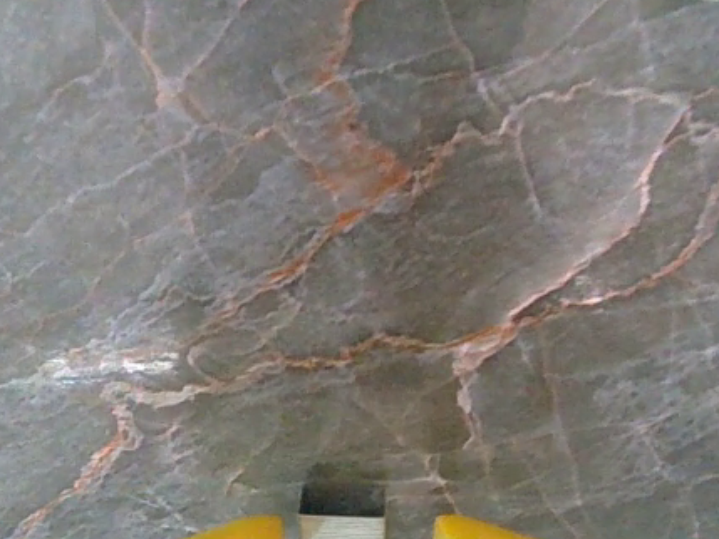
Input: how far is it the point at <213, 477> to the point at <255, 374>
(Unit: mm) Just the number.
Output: 20
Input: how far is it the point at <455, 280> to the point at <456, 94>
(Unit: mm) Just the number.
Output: 22
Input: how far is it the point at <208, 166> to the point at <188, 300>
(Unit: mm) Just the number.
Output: 18
